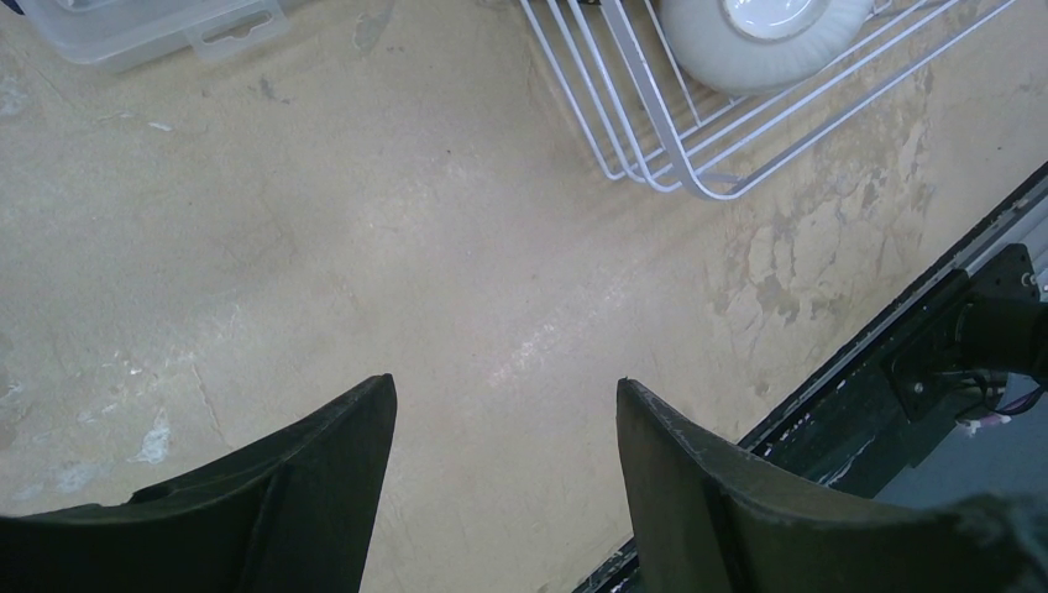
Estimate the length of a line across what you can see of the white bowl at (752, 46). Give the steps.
True size ≈ 9.3 cm
Opposite edges: (671, 47), (847, 47)
Size in pixels = 847 − 671 = 176 px
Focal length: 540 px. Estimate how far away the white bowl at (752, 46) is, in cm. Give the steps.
Distance from the camera = focal length × true size / size in pixels = 540 × 9.3 / 176 = 28.5 cm
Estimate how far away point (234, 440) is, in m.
0.286
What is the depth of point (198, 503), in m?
0.066
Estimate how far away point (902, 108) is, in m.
0.438
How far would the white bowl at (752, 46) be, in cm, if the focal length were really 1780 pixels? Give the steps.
Distance from the camera = focal length × true size / size in pixels = 1780 × 9.3 / 176 = 94.1 cm
